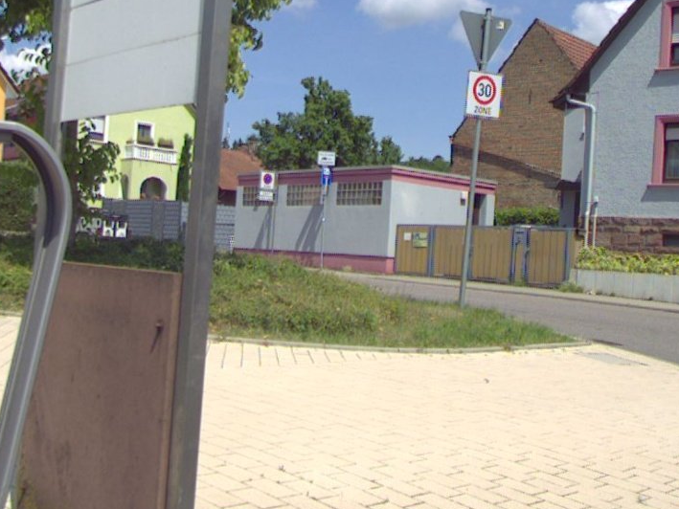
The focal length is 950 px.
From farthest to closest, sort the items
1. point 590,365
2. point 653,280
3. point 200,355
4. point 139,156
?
point 139,156 > point 653,280 > point 590,365 > point 200,355

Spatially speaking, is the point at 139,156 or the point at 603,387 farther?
the point at 139,156

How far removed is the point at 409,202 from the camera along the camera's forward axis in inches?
1190

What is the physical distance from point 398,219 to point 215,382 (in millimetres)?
23268

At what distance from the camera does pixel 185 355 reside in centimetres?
803

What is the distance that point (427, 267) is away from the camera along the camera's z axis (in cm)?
2895

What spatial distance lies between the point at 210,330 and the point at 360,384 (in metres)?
2.81

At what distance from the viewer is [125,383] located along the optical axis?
653 cm

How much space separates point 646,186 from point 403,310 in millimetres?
14943

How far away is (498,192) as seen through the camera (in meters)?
39.7

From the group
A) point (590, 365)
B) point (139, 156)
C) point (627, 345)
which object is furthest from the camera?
point (139, 156)

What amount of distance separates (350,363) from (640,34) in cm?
1990

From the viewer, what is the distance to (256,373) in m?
7.40

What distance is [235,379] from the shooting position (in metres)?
7.02

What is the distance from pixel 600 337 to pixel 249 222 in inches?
935

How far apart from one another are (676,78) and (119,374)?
20616 mm

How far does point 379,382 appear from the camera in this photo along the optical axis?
7.50m

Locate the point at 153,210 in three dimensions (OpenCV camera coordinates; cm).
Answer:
(-820, -190, 4128)

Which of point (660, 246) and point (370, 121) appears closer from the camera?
point (660, 246)

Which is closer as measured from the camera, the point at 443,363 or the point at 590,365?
the point at 443,363

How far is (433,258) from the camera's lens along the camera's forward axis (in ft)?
94.3

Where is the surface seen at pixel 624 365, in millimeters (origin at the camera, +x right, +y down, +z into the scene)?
(2989, 1123, 10337)

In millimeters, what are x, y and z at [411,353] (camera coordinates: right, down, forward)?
(699, 950, 9578)
